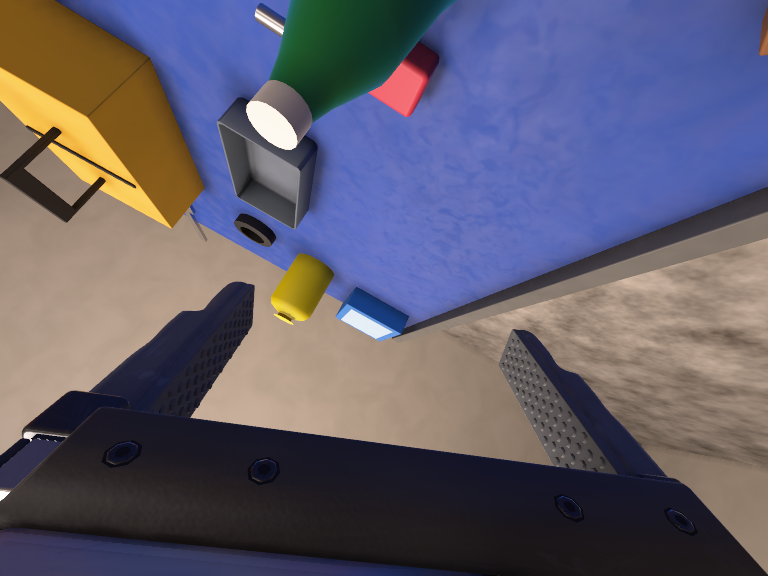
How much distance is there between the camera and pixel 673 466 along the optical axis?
3832 mm

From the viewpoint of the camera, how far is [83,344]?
296.9cm

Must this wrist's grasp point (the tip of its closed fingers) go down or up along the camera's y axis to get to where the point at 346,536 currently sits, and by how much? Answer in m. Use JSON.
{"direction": "down", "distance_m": 0.017}

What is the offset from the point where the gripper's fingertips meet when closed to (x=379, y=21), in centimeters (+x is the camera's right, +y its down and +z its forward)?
(-0.2, -15.1, 2.3)

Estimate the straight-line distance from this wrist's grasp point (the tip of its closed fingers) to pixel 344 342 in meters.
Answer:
3.487

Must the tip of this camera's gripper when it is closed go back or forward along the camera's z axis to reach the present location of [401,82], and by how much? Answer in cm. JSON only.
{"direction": "forward", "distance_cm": 16.6}

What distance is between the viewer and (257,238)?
0.962 meters

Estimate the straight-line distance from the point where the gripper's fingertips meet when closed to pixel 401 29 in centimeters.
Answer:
16.0

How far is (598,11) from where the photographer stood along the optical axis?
0.241 metres

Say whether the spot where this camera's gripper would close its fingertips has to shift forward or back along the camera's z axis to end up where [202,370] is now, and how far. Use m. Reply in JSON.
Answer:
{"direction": "back", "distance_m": 0.050}

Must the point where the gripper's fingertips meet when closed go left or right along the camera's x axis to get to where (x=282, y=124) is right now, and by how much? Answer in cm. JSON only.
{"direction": "left", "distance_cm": 4.8}

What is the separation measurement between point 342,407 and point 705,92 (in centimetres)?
348.6

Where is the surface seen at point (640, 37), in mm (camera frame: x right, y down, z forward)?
(179, -175, 243)

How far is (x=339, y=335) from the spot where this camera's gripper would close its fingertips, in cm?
348.6

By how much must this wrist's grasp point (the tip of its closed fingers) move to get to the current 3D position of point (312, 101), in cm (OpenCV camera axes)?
(-3.5, -10.9, 2.0)

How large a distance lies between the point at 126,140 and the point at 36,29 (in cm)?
15.6

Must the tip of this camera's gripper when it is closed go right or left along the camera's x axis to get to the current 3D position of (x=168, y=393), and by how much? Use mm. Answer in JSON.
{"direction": "left", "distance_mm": 52}

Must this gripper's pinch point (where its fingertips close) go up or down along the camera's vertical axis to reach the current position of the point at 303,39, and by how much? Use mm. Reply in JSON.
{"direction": "up", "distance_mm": 136}

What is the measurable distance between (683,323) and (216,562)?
99.05 inches

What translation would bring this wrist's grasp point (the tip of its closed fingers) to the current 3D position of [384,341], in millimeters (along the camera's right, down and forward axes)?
(5, 550, 3537)
